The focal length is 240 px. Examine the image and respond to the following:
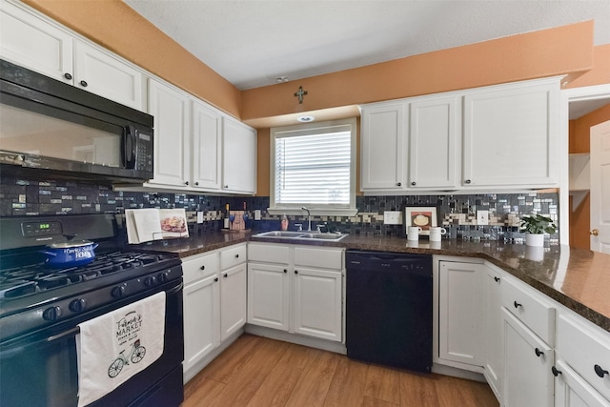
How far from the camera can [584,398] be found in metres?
0.74

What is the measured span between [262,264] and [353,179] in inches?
49.5

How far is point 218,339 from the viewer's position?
1.88 meters

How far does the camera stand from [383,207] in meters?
2.42

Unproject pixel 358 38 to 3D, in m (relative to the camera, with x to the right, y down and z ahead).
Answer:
(0.41, -1.26, 1.85)

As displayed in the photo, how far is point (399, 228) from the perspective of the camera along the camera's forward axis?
7.72 ft

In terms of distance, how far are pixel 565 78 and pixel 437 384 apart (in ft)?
7.91

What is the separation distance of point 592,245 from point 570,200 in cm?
83

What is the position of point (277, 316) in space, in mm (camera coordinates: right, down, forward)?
(-241, 1005, 2139)

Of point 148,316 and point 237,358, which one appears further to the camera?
point 237,358

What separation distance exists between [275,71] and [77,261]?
209 centimetres

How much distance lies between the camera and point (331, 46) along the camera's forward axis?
194cm

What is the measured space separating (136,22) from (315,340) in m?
2.73

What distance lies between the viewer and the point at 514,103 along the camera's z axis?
1.82 m

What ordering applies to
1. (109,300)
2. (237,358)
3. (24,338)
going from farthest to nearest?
(237,358), (109,300), (24,338)

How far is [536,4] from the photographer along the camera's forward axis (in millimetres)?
1507

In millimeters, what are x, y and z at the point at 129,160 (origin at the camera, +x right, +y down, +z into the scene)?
(-1062, -259, 1457)

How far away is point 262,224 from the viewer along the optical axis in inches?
115

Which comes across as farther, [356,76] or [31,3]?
[356,76]

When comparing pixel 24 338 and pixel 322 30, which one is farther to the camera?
pixel 322 30

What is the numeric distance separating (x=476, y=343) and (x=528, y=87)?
1892 millimetres

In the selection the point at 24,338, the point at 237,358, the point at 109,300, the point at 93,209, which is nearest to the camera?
the point at 24,338

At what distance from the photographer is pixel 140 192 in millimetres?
1964
